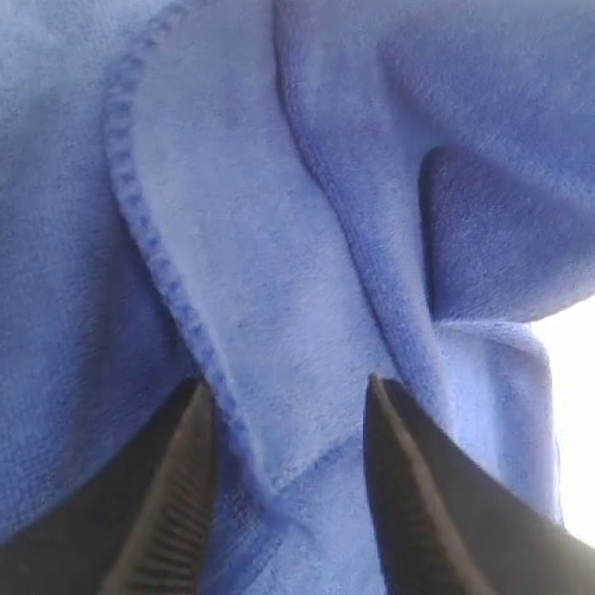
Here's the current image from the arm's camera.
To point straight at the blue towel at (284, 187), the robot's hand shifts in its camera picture up.
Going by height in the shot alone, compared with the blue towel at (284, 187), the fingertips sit lower.
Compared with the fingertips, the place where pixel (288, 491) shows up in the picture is lower.
